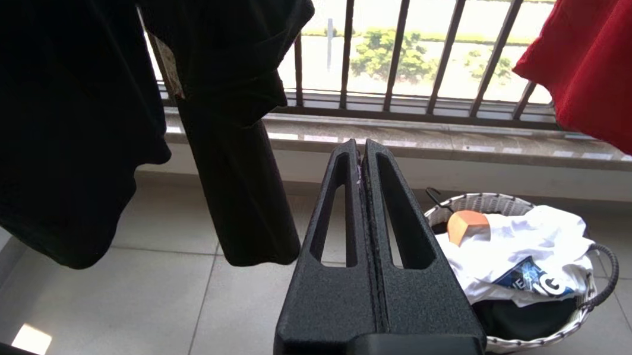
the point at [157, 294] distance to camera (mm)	1066
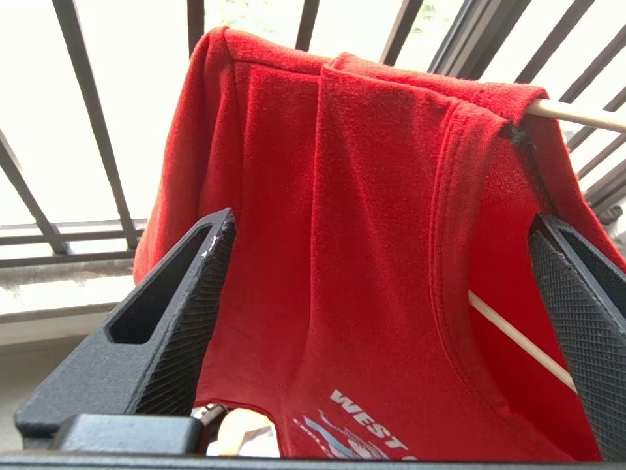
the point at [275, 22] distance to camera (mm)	692
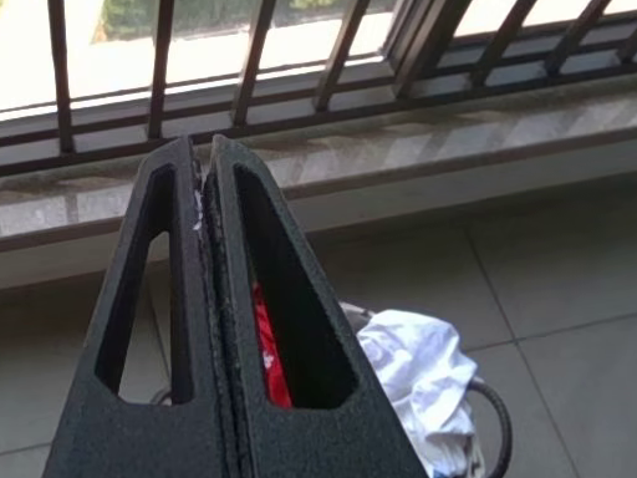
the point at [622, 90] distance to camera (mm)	1545
